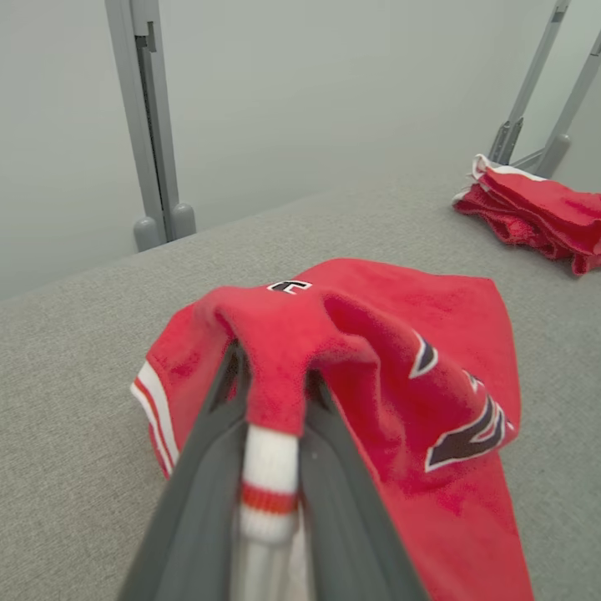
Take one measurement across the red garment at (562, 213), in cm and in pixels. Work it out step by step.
Real size ≈ 6.9 cm
Edges: (544, 254), (573, 190)
Apparent size = √((573 − 544)² + (254 − 190)²) = 70 px
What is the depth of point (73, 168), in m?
0.541
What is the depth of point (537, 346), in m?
0.307
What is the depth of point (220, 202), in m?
0.741
